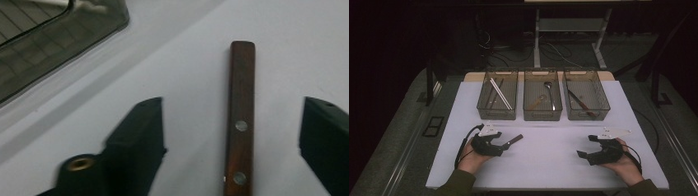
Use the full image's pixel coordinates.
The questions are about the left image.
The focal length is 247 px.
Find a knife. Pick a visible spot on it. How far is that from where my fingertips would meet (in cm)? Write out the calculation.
Where the fingertips would meet: at (231, 114), depth ≈ 11.4 cm
Knife: at (240, 133), depth ≈ 12.7 cm
Ahead = object depth − fingertip depth = 12.7 − 11.4 = 1.3 cm
Right of the fingertips ≈ 0.6 cm
Down from the fingertips ≈ 1.0 cm
Total distance = √(ahead² + right² + down²) = √(1.3² + 0.6² + 1.0²) = 1.7 cm
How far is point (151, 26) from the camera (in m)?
0.176
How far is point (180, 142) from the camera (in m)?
0.133
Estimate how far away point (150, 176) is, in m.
0.079
